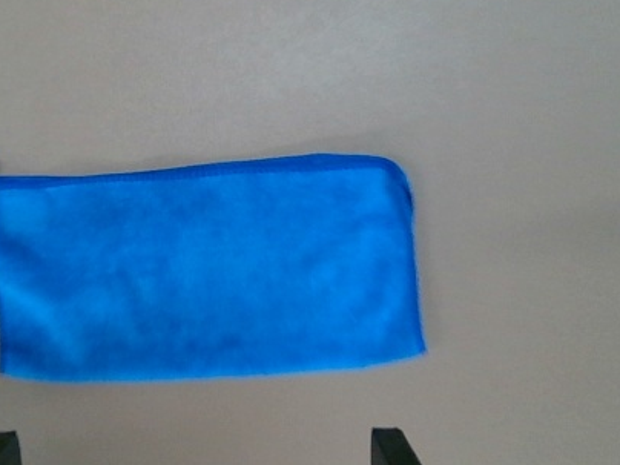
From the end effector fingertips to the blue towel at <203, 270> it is 0.25 metres.
